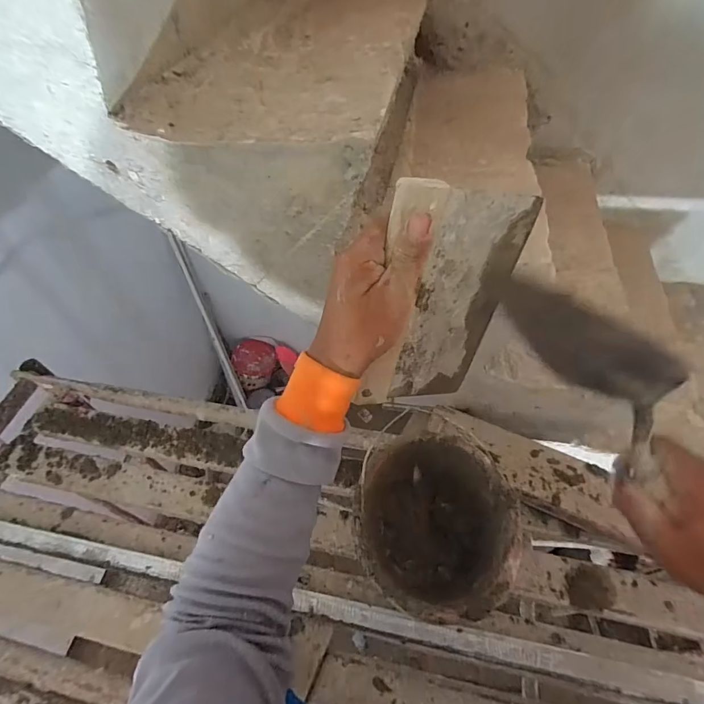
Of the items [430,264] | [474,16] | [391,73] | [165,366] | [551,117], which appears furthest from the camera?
[165,366]

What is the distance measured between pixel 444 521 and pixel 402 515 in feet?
0.229

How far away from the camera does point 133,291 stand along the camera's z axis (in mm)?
1888

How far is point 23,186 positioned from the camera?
4.611 feet

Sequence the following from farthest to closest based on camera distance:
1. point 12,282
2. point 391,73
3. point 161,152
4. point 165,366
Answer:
point 165,366
point 12,282
point 391,73
point 161,152

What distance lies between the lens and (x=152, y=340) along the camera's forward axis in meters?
2.036

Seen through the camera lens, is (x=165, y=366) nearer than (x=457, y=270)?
No

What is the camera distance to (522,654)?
0.558 metres

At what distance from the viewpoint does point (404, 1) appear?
689 millimetres

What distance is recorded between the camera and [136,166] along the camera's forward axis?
474 mm

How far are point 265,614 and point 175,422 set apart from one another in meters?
0.655

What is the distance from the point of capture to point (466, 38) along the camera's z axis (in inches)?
36.29

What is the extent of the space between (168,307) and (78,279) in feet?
1.526

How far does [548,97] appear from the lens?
98.9 cm

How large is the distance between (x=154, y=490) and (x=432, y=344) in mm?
679

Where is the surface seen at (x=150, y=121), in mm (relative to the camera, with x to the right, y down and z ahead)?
(-233, -266, 464)

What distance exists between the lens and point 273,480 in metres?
0.292

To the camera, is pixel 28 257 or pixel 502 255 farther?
pixel 28 257

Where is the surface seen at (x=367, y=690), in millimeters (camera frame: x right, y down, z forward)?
(22, 490, 583)

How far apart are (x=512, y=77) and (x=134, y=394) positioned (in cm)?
112.8

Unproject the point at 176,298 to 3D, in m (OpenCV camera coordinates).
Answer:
(-0.918, -0.280, 2.098)

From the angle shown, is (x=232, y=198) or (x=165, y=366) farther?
(x=165, y=366)

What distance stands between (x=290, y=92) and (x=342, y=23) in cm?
28.1
